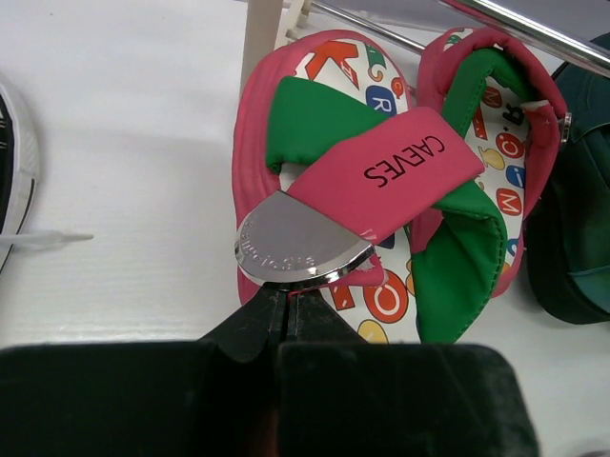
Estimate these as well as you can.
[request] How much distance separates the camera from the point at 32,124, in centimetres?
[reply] 28.0 cm
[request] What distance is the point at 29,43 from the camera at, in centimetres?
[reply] 30.1 cm
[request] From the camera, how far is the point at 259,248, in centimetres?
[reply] 12.3 cm
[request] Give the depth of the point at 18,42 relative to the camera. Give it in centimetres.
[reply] 29.9 cm
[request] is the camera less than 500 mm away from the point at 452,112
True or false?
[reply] true
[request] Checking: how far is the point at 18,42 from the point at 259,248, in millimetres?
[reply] 323 mm
